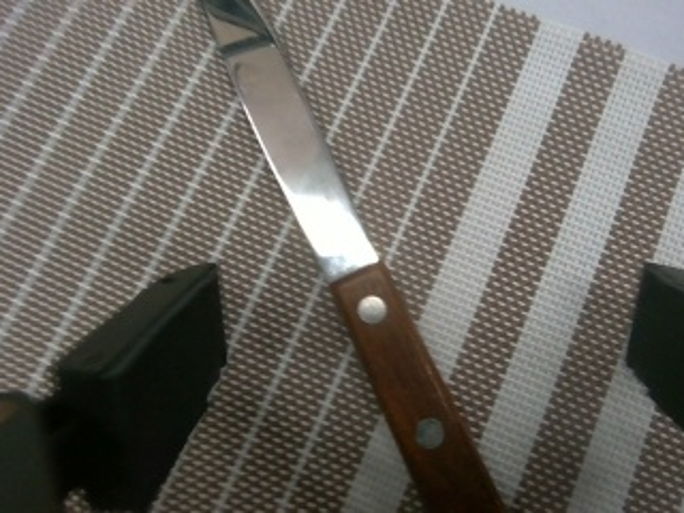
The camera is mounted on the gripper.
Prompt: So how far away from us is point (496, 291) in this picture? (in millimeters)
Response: 105

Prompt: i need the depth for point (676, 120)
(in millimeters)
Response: 108

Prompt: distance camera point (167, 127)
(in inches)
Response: 4.7

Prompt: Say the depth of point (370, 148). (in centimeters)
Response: 11.4

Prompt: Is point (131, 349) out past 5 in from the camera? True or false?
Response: False.

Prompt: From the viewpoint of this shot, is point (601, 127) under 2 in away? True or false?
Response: False.

